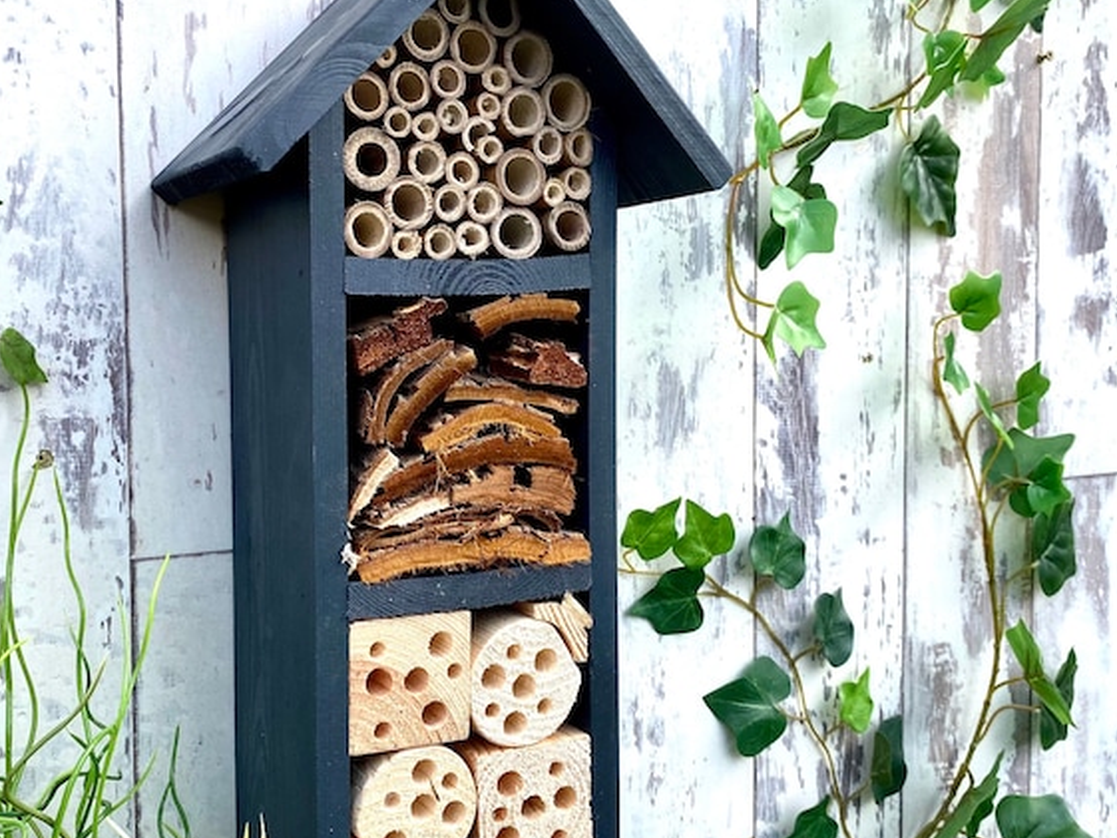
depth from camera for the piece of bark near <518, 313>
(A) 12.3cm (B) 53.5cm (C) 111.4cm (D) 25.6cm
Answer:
(B) 53.5cm
